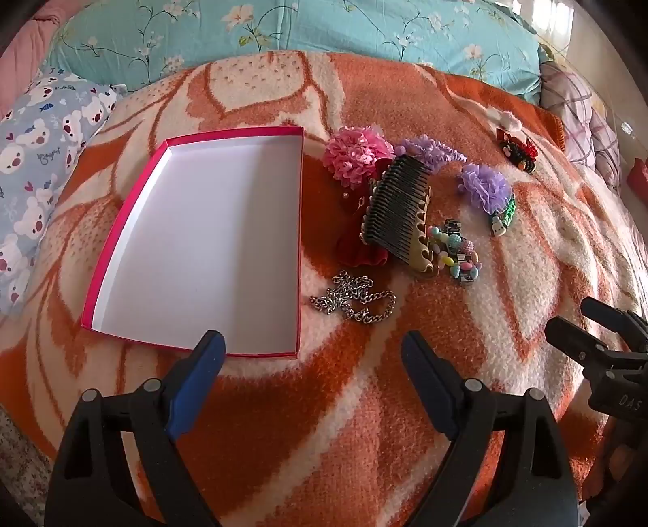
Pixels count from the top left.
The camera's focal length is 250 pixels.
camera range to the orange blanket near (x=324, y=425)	5.7 inches.
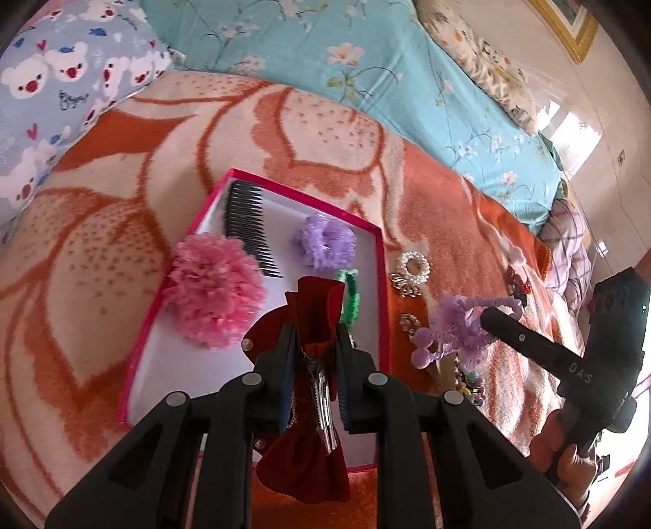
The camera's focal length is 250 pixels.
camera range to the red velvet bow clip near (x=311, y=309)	4.6 inches.
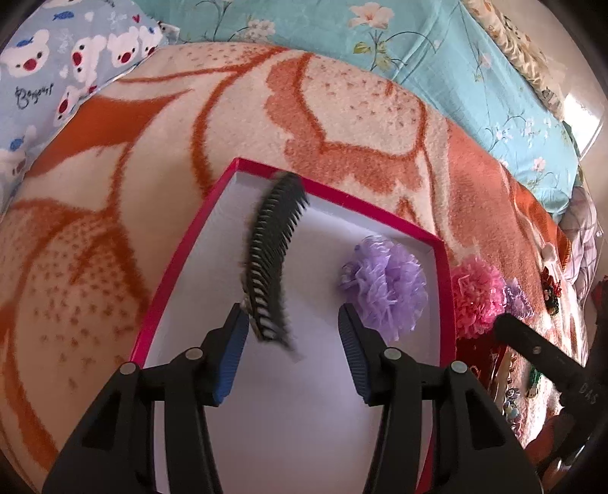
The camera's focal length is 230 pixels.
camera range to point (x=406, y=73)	10.9 inches.
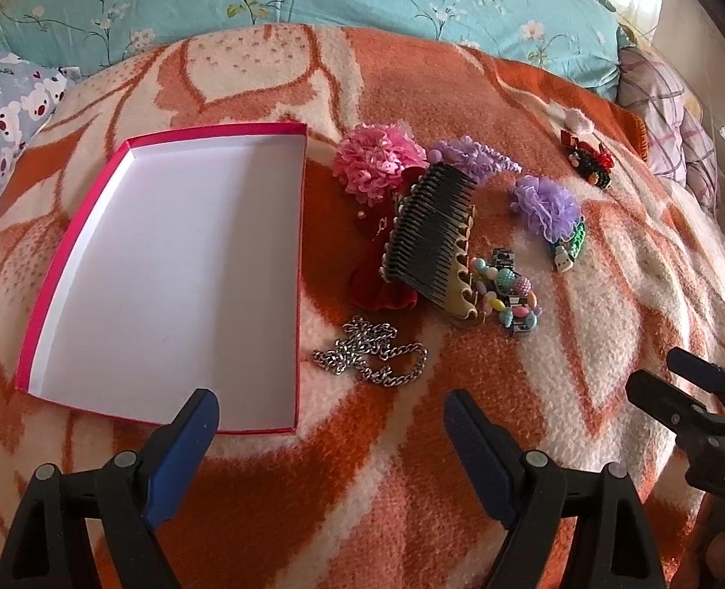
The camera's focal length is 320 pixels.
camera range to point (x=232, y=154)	11.4 inches.
